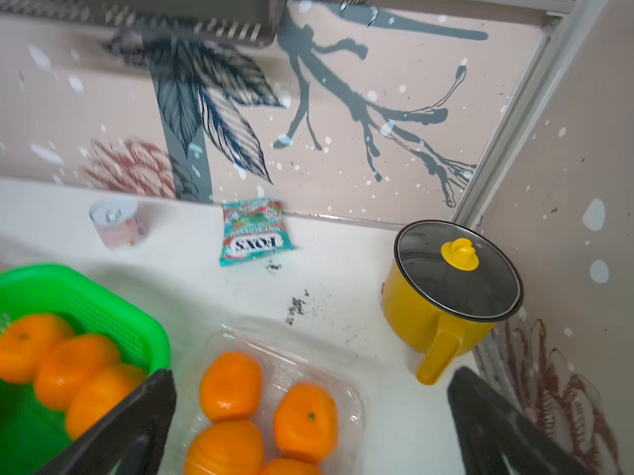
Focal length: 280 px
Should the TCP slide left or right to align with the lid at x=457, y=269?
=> Right
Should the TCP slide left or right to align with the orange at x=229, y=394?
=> Left
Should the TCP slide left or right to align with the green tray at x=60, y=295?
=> Left
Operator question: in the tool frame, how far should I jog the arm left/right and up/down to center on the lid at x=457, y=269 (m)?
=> Right by 0.191 meters and down by 0.132 meters
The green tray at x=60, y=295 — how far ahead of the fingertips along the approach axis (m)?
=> ~0.218 meters
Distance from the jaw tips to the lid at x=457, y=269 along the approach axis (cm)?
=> ~24.7 centimeters
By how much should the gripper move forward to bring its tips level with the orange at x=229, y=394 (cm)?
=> ~13.6 centimeters
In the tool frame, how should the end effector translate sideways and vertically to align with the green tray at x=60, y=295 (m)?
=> Left by 0.328 meters and down by 0.152 meters
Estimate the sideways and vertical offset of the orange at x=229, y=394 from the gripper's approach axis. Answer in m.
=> Left by 0.094 meters and down by 0.212 meters
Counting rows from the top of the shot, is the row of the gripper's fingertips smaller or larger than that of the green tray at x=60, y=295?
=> Larger
